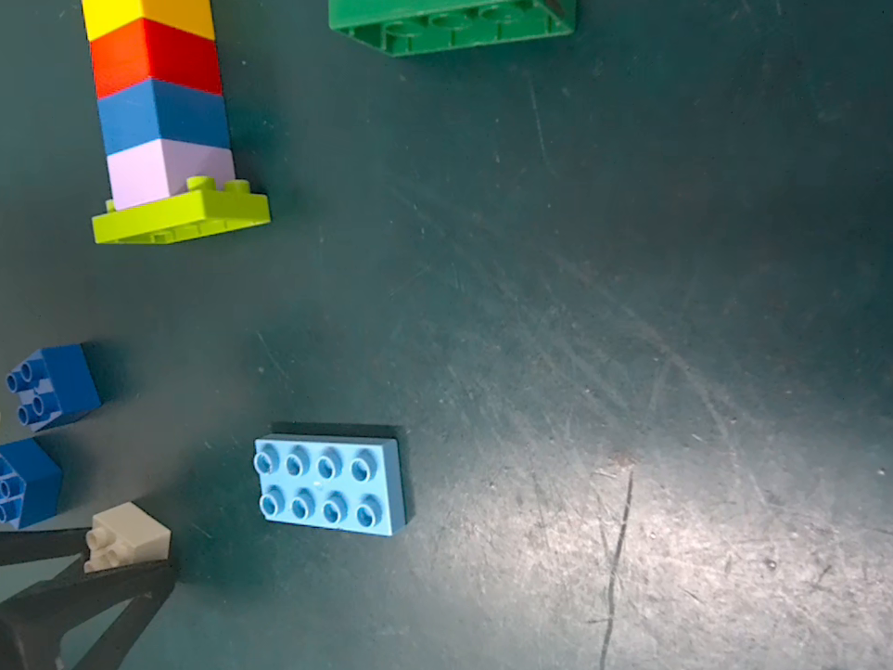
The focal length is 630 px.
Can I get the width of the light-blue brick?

roughly 3.2 centimetres

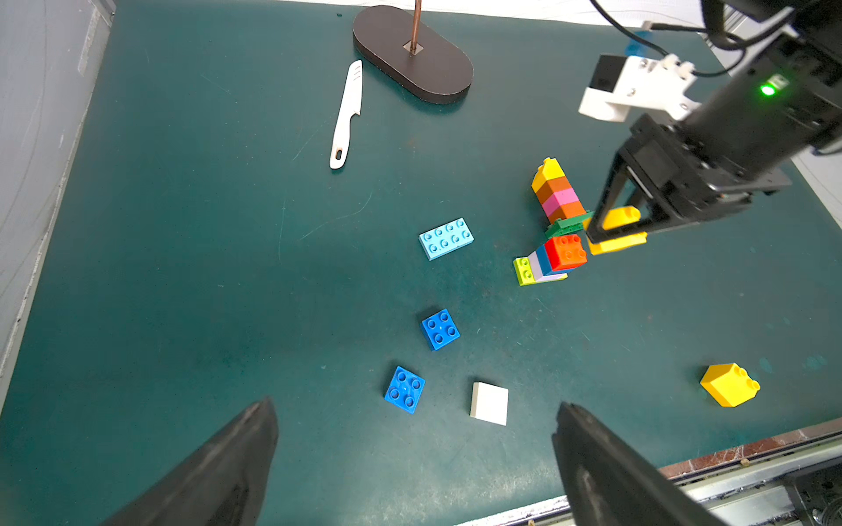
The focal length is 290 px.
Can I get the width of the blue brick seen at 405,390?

roughly 3.2 centimetres

